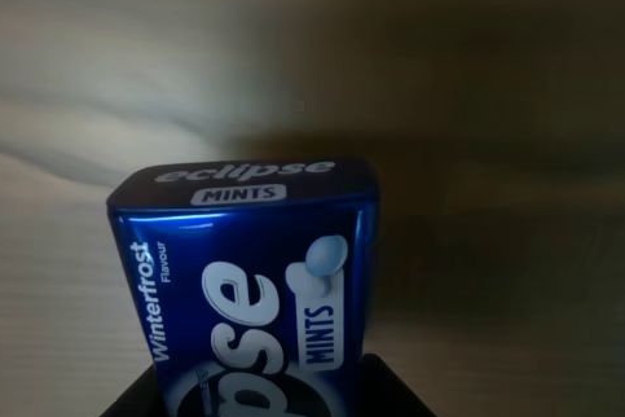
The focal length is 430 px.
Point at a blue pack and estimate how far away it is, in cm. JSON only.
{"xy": [246, 233], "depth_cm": 5.6}
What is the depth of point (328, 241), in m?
0.057
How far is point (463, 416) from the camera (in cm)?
13.3
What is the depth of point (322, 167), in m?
0.065
